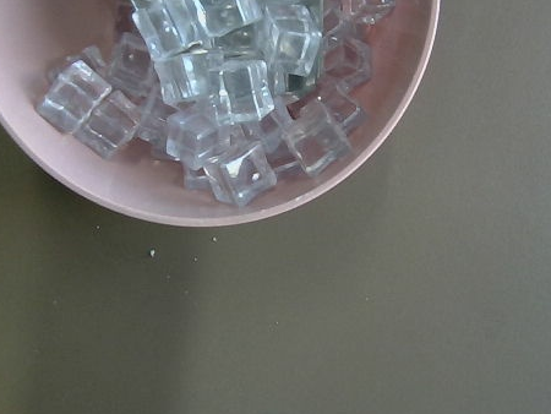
How long would a straight line from the point at (82,361) to the point at (519,1) be? I need it in centimetres. 33.3 cm
Tell me how far into the scene the pink ice bowl located at (200,52) sits, measured from the camera. I need it in centimetres. 24.4 cm
how far away is the point at (519,1) from the camera in this shot
I need it in centimetres. 32.0 cm
Can you tell how far the point at (421,310) is from the camera? I need it in centimetres. 33.6 cm
Camera distance of the point at (546,274)? I need it in centimetres. 33.3 cm
Give me the depth of the point at (82,361). I need it in centimetres. 34.5 cm
